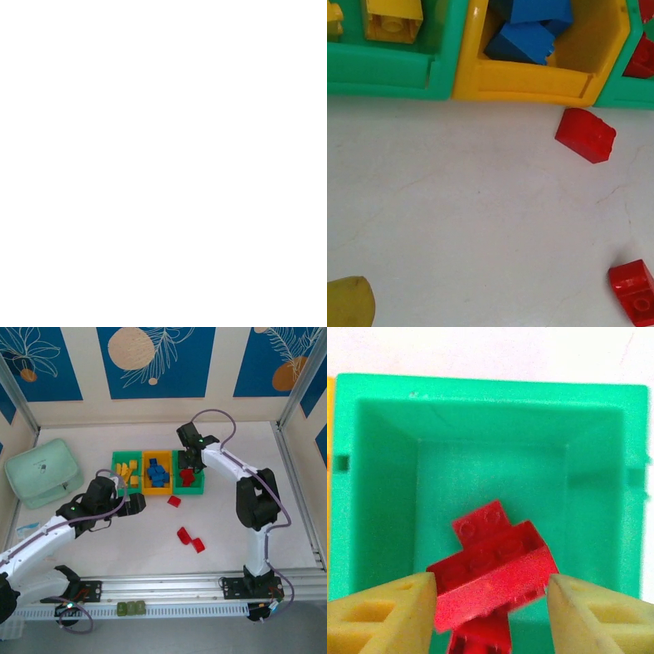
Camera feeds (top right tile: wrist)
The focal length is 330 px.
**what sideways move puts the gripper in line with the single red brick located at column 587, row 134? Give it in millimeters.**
Right 46 millimeters.

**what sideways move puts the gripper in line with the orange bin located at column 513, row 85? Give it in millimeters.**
Left 14 millimeters.

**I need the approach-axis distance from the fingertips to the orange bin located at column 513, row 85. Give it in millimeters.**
158 millimeters.

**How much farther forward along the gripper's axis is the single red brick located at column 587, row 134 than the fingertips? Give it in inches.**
7.7 inches.

